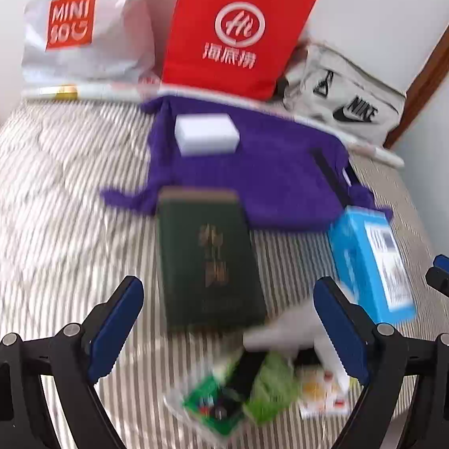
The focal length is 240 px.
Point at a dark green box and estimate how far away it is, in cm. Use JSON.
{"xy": [208, 256], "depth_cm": 18.7}
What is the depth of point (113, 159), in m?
0.289
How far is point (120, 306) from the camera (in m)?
0.086
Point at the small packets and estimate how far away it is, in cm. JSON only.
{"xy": [253, 387], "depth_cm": 16.6}
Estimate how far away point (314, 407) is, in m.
0.175
